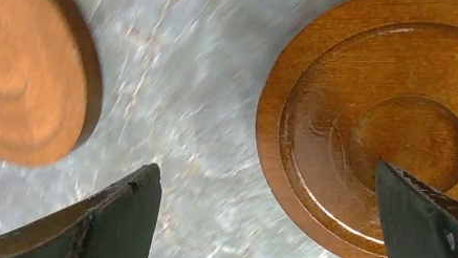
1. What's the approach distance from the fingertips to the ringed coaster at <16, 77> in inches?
2.3 inches
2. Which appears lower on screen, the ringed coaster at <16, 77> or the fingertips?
the fingertips
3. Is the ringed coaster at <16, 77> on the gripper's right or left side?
left
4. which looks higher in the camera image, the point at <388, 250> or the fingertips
the fingertips
